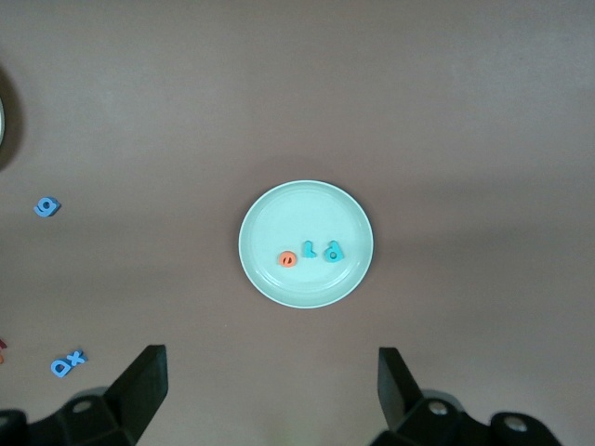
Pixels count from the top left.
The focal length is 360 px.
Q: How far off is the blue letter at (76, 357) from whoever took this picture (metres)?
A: The camera is 0.607 metres from the blue letter at (76, 357).
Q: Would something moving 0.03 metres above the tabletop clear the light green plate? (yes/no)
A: yes
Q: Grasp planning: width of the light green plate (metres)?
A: The light green plate: about 0.199 metres.
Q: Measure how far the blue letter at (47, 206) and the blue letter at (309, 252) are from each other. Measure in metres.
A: Estimated: 0.405 metres.
